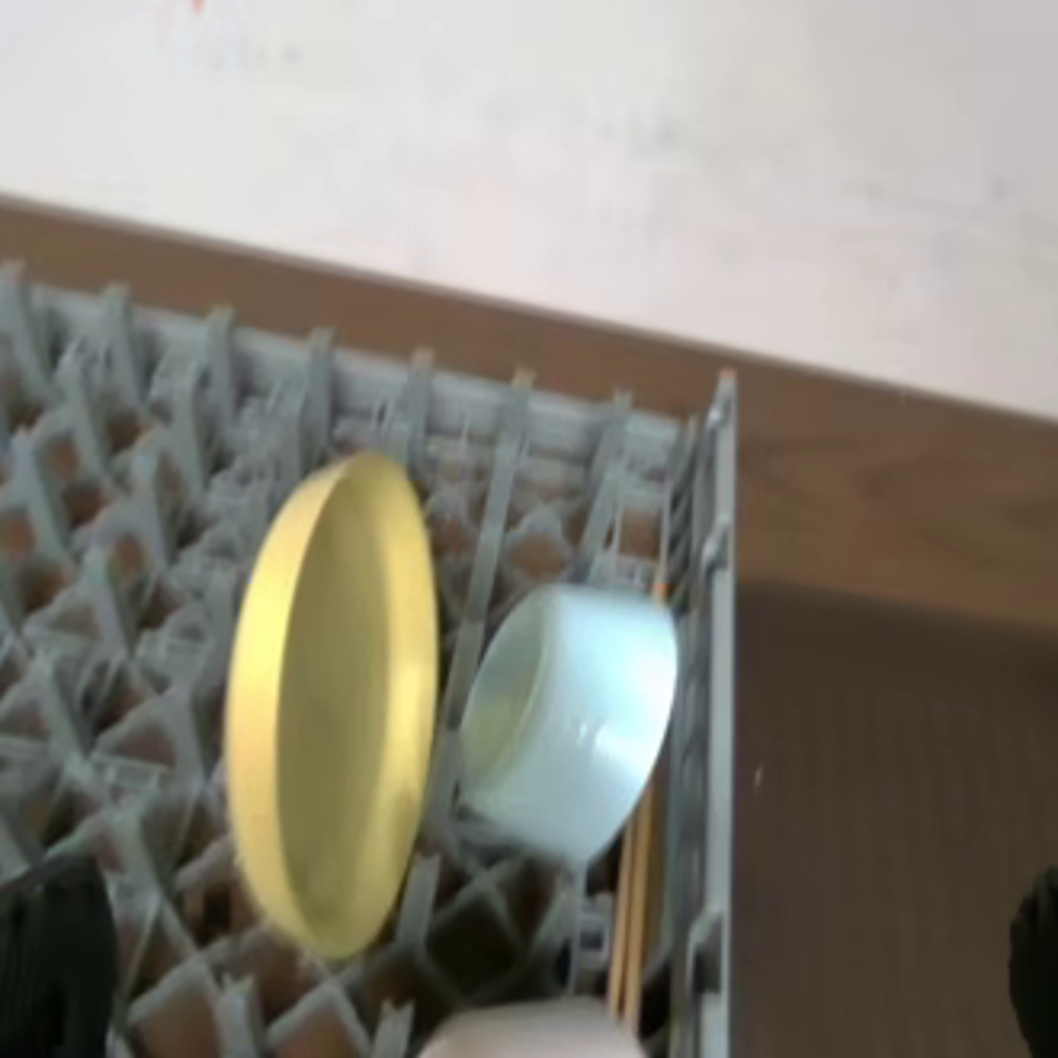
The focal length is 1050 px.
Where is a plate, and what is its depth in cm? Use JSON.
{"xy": [338, 639], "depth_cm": 41.4}
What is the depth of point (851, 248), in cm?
66.4
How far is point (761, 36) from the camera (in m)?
0.573
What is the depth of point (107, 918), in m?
0.094
